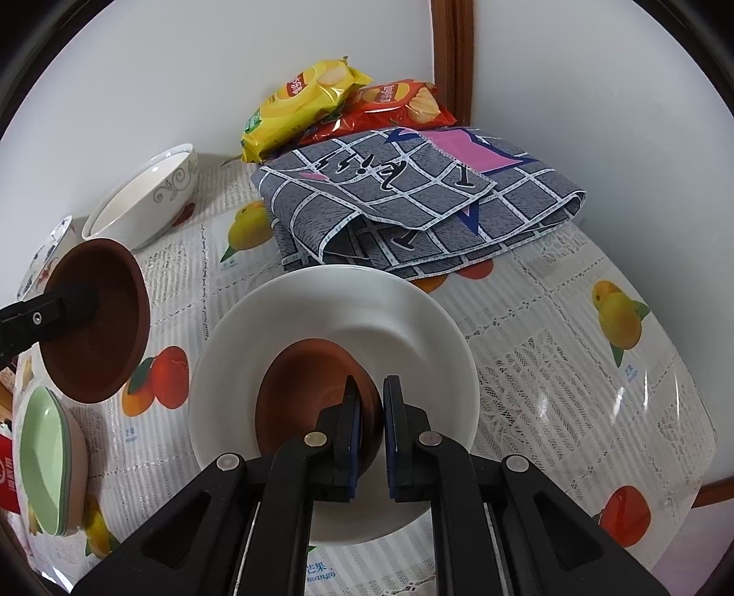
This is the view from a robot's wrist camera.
Query: In this picture, how far from the camera is the brown bowl @ (302, 385)? Tell me briefly.
Result: 12.7 centimeters.
Query: Tell me the distance from the camera to the spot at (557, 146). Tell me briefly.
Result: Close to 29.8 centimeters.
Query: Give me the range from the camera to the spot at (513, 156). Tell me briefly.
Result: Roughly 23.1 centimeters.
Query: Which is farther from the spot the photo was taken from, the white plate @ (413, 321) or the spot at (385, 207)? Tell me briefly.
Result: The spot at (385, 207) is more distant.
Query: The spot at (257, 211) is how far from the camera? Tell me briefly.
Result: Its depth is about 25.6 centimeters.
Query: The spot at (308, 470) or the spot at (231, 161), farther from camera? Tell me briefly.
Result: My answer is the spot at (231, 161).
Query: Find out if the spot at (410, 521) is farther than 20 centimeters from the camera
Result: No.
